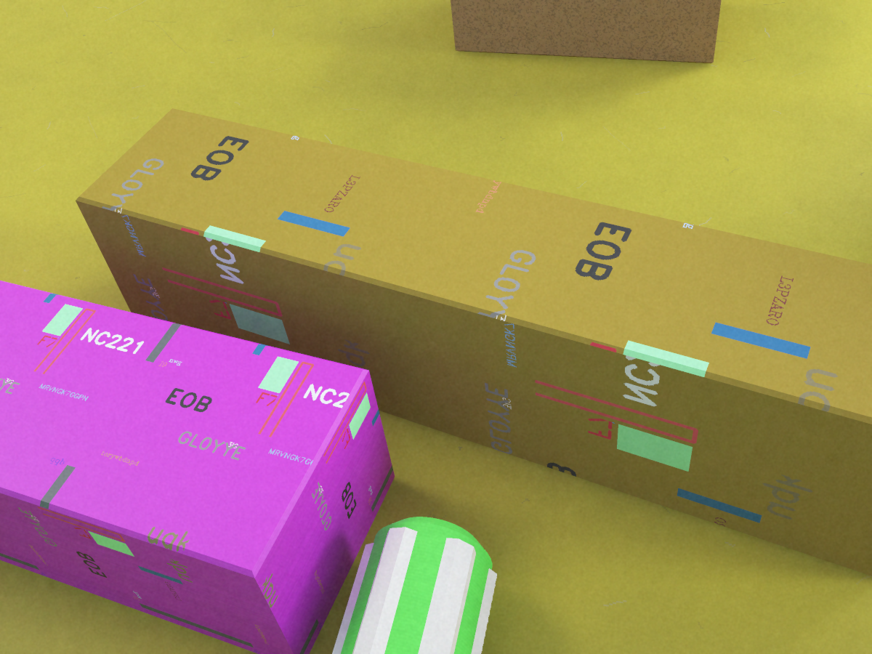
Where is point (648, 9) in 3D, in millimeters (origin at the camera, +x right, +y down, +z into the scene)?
(69, -102, 305)

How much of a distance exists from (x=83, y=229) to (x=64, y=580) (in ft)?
0.403

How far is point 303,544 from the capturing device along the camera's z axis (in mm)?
176

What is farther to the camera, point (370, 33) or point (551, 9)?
point (370, 33)

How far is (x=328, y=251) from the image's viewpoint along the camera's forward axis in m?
0.200

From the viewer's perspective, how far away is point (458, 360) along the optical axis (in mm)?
199

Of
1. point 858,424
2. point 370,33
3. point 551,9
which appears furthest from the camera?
point 370,33

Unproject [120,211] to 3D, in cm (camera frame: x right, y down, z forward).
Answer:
(-7.3, -2.7, 21.8)

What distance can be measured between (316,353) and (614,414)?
7.4 centimetres

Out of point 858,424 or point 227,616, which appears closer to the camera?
point 858,424

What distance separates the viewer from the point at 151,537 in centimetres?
16.6

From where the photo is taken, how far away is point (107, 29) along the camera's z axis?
37.2 cm

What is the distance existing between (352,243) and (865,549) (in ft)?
0.392

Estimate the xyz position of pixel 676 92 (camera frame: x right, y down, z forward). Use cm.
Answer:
(7.8, -7.6, 30.5)

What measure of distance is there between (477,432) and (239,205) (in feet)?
0.246

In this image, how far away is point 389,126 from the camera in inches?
12.18

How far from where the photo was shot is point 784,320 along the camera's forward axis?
175 millimetres

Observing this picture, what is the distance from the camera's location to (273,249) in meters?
0.203

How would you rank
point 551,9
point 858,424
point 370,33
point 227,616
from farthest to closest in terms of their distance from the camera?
point 370,33 → point 551,9 → point 227,616 → point 858,424

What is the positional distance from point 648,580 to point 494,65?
0.645ft

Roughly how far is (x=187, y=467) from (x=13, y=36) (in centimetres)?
27.4

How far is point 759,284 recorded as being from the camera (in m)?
0.181

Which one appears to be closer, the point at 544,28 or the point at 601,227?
the point at 601,227
